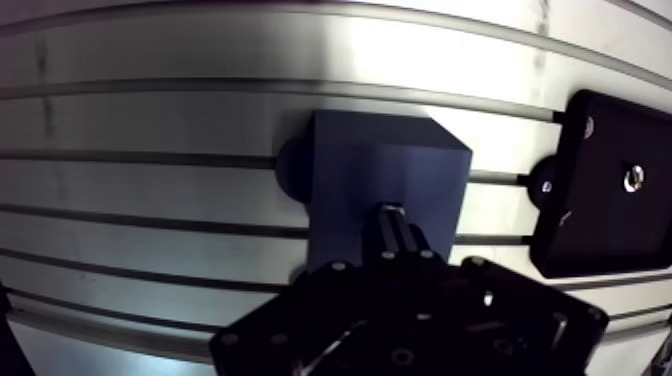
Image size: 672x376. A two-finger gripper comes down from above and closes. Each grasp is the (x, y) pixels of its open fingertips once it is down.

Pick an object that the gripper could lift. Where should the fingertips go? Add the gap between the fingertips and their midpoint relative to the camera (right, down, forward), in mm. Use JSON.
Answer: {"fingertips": [[626, 155], [633, 196]], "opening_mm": 44, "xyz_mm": [261, -13, 246]}

